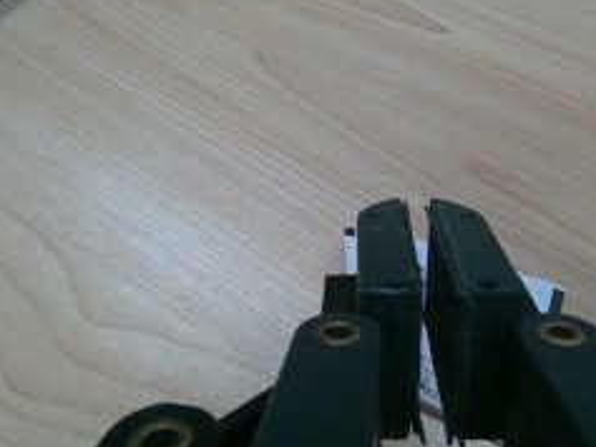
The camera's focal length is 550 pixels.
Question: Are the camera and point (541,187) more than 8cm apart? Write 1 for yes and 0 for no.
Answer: 1

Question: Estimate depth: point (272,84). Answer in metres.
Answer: 0.20m.

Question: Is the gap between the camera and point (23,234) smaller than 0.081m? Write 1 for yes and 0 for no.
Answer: 0

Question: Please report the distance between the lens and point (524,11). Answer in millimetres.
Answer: 211mm.

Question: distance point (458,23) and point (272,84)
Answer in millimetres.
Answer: 79mm.

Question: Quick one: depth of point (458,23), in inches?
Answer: 8in.

